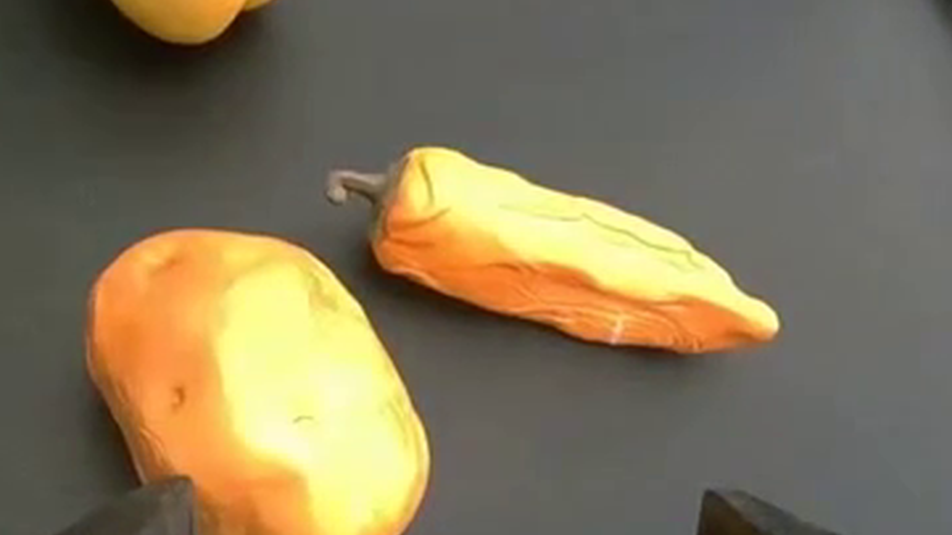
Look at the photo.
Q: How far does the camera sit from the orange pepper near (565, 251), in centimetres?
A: approx. 24.0 cm
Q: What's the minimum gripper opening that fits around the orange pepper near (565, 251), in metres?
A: approx. 0.038 m
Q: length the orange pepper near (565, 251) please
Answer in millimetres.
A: approx. 137 mm
